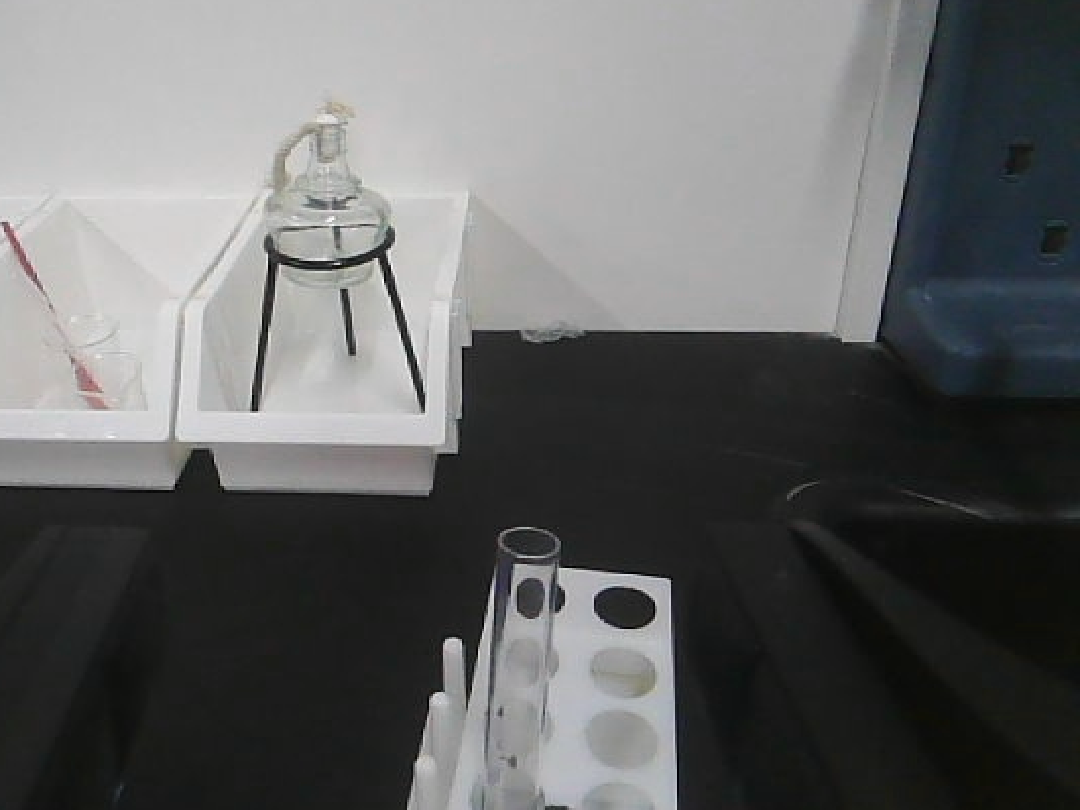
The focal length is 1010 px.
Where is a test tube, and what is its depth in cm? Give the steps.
Location: (507, 804)
Edges: (488, 679), (547, 682)
Apparent span = √((547 - 488)² + (682 - 679)²) = 59 px
Real span ≈ 1.8 cm
Distance = focal length · real span / apparent span = 1010 · 1.8 / 59 = 30.8 cm
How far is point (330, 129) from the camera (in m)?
0.591
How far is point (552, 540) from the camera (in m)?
0.295
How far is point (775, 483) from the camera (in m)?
0.599
